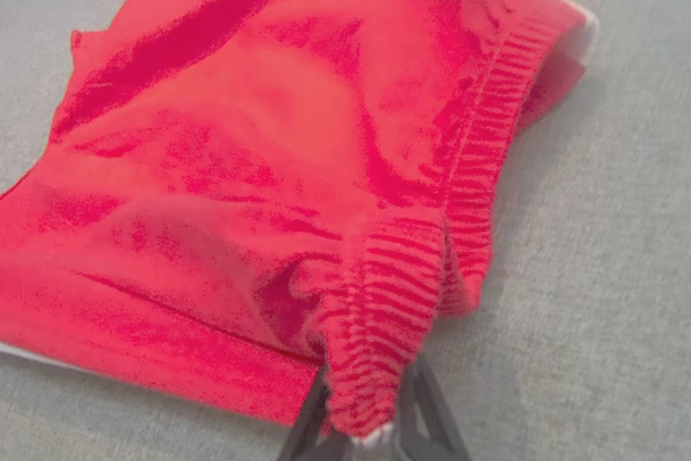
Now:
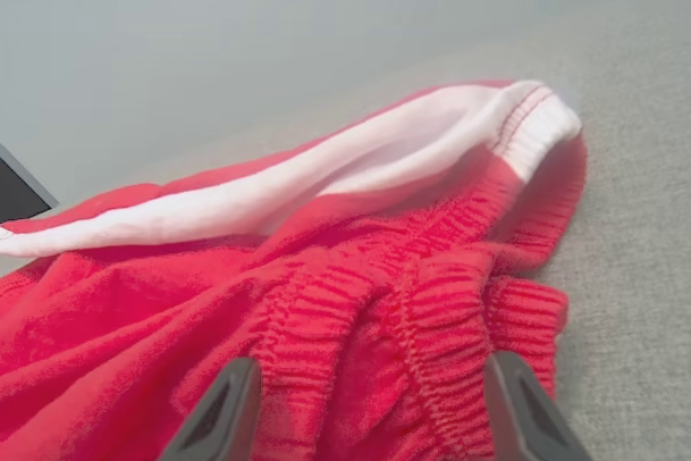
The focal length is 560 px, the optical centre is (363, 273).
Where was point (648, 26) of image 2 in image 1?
out of view
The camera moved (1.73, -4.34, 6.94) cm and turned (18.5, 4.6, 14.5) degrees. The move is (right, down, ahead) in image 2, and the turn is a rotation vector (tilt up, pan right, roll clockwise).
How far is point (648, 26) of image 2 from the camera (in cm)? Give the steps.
Match in image 1: out of view, so can't triangulate
Depth ≈ 23.5 cm
